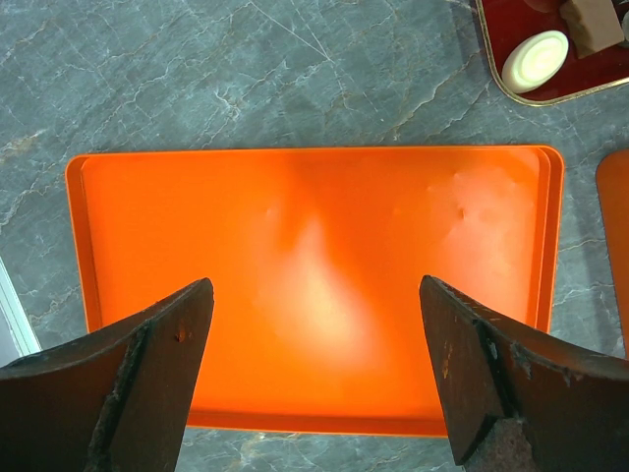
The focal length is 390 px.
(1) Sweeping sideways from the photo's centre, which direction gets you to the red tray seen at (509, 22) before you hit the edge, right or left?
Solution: Right.
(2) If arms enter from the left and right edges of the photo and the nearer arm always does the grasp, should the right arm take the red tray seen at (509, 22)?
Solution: Yes.
